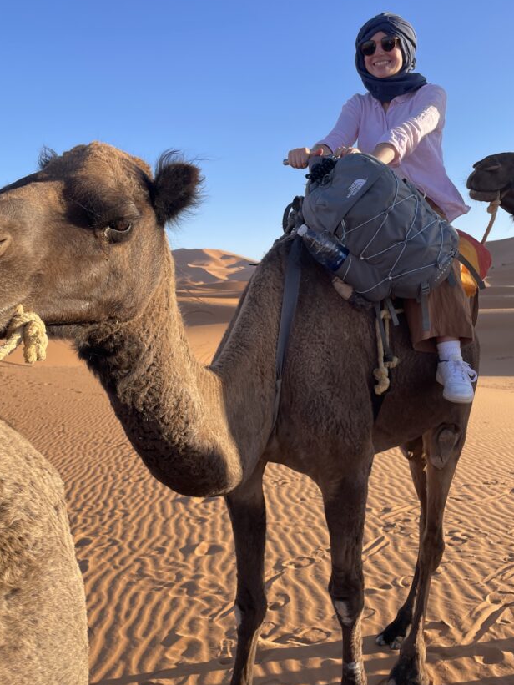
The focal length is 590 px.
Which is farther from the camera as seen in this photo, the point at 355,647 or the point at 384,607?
the point at 384,607

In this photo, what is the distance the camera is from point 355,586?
311 centimetres

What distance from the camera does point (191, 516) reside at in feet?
24.8

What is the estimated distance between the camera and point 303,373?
299cm

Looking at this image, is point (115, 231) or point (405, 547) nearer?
point (115, 231)

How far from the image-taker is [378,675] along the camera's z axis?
394 centimetres

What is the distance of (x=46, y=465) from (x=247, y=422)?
63.1 inches

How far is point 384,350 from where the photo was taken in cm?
322

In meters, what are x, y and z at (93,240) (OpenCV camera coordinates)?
(-0.54, -0.34, 2.00)

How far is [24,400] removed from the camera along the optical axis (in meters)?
14.8

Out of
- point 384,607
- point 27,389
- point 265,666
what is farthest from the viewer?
point 27,389

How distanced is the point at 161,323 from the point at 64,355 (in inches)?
934

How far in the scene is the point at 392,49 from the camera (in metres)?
3.92

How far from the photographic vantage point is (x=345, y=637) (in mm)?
3201

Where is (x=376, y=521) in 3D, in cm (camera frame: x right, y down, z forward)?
(149, 222, 719)

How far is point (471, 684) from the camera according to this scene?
377cm

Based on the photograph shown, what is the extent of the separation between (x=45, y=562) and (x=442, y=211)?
365cm

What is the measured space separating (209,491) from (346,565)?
43.8 inches

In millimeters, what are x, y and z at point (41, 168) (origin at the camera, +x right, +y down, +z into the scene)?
(-860, -694, 2425)

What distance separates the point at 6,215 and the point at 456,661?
4.08 meters

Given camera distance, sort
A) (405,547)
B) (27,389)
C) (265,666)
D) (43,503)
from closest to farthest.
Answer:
(43,503), (265,666), (405,547), (27,389)

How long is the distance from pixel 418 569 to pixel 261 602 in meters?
1.42

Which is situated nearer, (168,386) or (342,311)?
(168,386)
